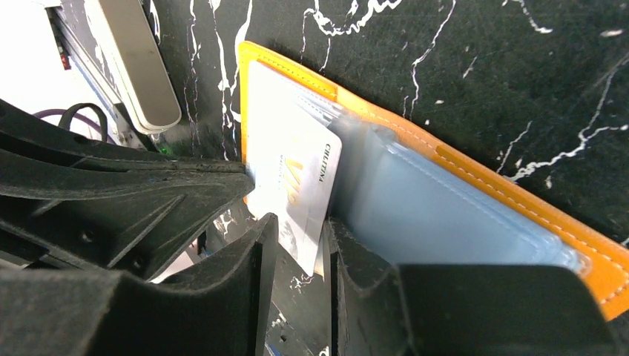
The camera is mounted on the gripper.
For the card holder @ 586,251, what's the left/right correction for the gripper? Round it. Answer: It comes to 7 centimeters right.
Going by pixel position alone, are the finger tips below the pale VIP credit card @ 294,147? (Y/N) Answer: Y.
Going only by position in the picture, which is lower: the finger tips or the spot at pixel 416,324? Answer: The spot at pixel 416,324 is lower in the picture.
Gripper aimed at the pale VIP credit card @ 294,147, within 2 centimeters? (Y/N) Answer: N.
